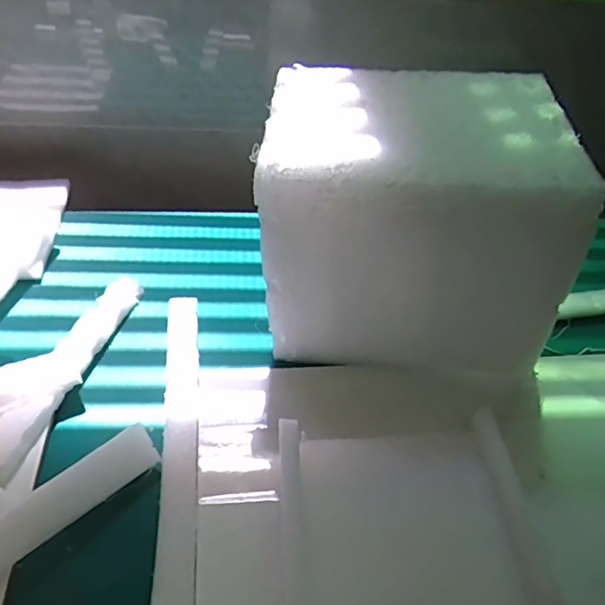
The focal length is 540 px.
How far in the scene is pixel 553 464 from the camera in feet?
1.522

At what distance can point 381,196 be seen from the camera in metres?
0.397

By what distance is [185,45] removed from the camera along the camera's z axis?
1.103m

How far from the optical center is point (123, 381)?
19.93 inches

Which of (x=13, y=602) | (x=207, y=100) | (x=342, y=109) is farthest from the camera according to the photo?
(x=207, y=100)

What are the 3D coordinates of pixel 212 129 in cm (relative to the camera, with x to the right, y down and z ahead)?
(-12.1, -23.1, 73.8)

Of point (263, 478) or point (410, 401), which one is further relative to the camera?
point (410, 401)

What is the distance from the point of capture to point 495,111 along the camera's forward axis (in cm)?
46.3

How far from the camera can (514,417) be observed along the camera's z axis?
0.489 meters

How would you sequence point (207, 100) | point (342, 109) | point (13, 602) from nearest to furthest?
point (13, 602), point (342, 109), point (207, 100)

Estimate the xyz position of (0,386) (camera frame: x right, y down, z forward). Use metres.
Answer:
(-0.251, 0.070, 0.447)

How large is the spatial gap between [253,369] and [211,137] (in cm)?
36.7

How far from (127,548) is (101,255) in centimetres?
35.9

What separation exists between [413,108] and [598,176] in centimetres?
16.4

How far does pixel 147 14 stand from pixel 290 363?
89.6 centimetres

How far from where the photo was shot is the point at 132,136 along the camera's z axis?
770 millimetres

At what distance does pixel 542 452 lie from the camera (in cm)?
47.4

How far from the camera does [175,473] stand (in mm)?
429

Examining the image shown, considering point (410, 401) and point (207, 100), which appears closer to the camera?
point (410, 401)

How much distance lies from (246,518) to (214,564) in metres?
0.038

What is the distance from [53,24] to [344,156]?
3.033 feet

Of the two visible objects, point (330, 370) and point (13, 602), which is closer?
point (13, 602)

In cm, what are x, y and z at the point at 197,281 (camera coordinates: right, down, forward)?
(-11.8, -2.3, 61.1)
